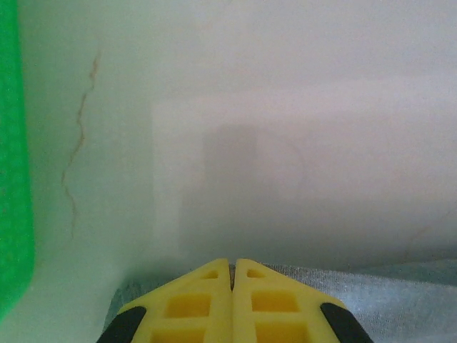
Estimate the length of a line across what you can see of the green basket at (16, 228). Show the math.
Physical span ≈ 13.4 cm
Edge pixels: (17, 21), (17, 301)
Span in the image = 301 − 21 = 280 px
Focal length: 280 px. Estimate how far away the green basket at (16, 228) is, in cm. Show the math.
Distance = focal length × physical span / span in the image = 280 × 13.4 / 280 = 13.4 cm
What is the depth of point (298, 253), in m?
0.149
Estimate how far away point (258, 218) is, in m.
0.148
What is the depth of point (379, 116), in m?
0.143
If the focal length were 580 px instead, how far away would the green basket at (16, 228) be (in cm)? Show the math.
Distance = focal length × physical span / span in the image = 580 × 13.4 / 280 = 27.8 cm
